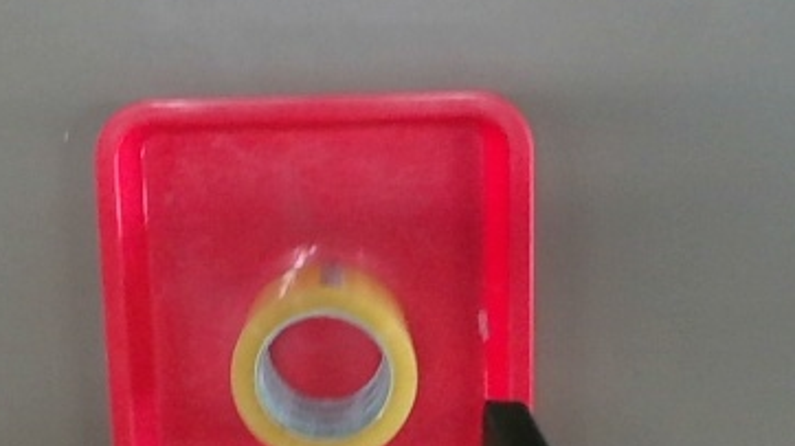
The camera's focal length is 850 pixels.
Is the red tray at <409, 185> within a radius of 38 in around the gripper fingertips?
Yes.
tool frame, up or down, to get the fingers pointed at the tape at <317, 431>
Down.
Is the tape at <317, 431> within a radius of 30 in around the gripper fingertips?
Yes.
